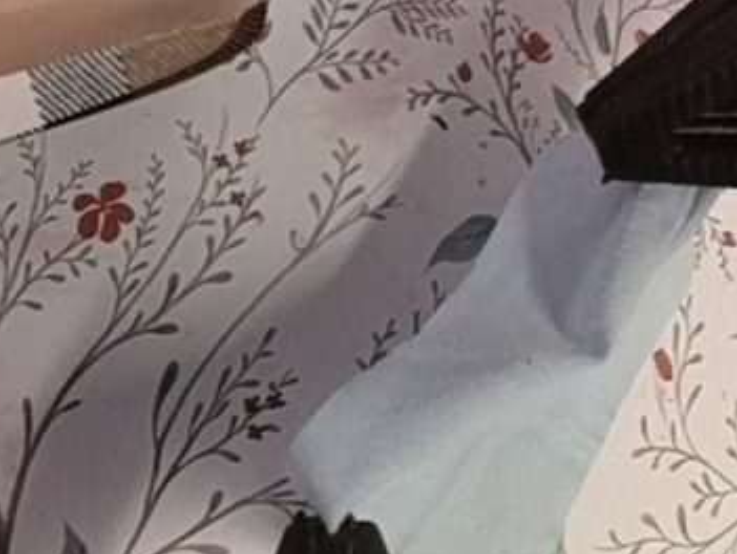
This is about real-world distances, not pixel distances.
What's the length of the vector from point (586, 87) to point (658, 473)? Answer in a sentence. The distance is about 125 mm.
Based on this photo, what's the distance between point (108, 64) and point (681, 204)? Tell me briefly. About 121 mm.
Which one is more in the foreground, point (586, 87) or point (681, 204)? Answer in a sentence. It's point (681, 204).
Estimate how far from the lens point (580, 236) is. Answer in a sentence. That's 137 mm.
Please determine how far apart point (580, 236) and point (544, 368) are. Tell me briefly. 27 mm or so.
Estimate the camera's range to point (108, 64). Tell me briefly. 110 mm, roughly.
